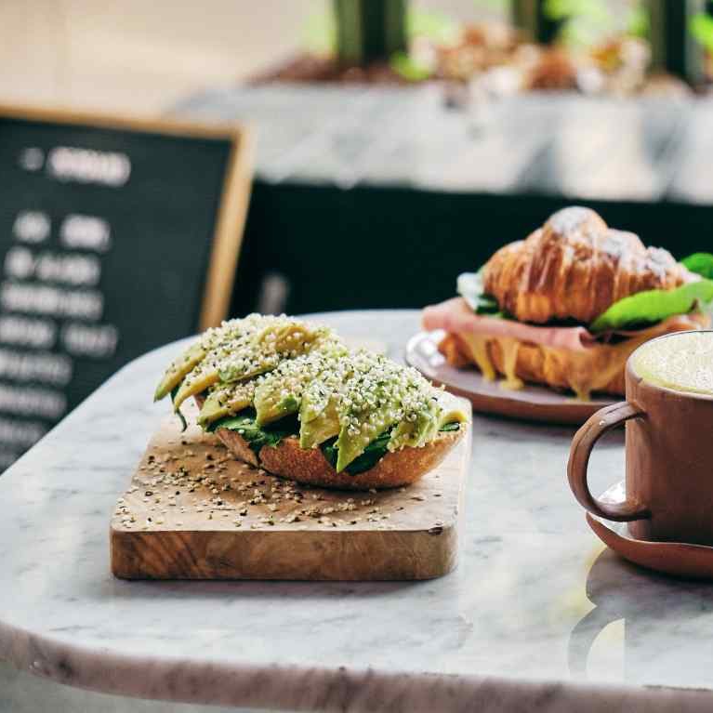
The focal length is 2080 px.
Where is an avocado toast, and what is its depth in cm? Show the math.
Pixel: (314, 405)
Endpoints: (175, 363), (452, 445)
Size in the image = √((452 - 175)² + (445 - 363)²) = 289 px
Actual size ≈ 14.0 cm
Distance from the camera = focal length · actual size / size in the image = 2080 · 14.0 / 289 = 100.8 cm
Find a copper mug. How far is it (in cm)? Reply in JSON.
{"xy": [712, 462], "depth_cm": 94.1}
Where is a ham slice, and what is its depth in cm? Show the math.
Pixel: (536, 334)
Endpoints: (422, 320), (705, 325)
Size in the image = √((705 - 422)² + (325 - 320)²) = 283 px
Actual size ≈ 15.6 cm
Distance from the camera = focal length · actual size / size in the image = 2080 · 15.6 / 283 = 114.7 cm
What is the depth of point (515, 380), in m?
1.157
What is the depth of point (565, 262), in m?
1.139
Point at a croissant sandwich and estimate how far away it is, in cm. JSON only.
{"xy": [574, 304], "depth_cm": 114.3}
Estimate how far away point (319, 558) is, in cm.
96.2
